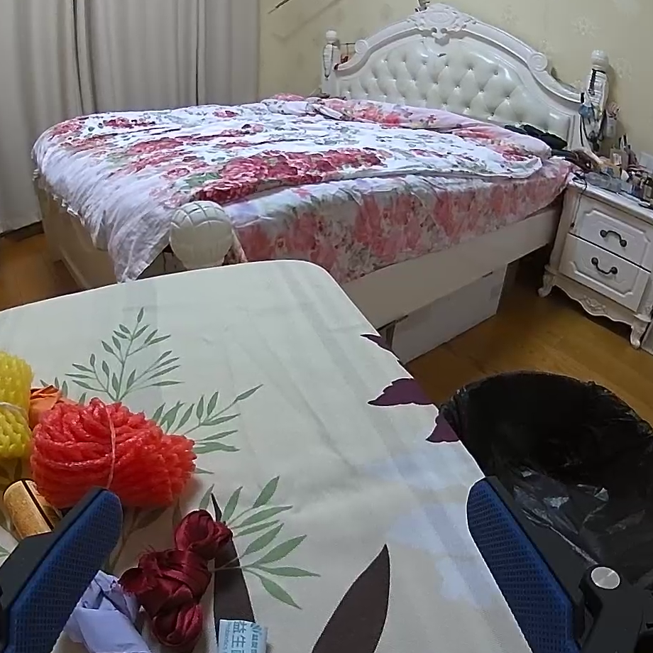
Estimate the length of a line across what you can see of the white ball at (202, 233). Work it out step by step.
True span ≈ 9.1 cm
Edges: (169, 238), (233, 229)
Span in the image = sqrt((233 - 169)^2 + (238 - 229)^2) = 65 px
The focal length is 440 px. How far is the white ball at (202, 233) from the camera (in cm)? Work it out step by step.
Depth = focal length * true span / span in the image = 440 * 9.1 / 65 = 61.6 cm
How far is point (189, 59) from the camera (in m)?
2.416
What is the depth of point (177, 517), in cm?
20.5
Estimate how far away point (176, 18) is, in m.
2.177
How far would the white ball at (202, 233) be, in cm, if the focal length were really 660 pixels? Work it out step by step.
Depth = focal length * true span / span in the image = 660 * 9.1 / 65 = 92.4 cm
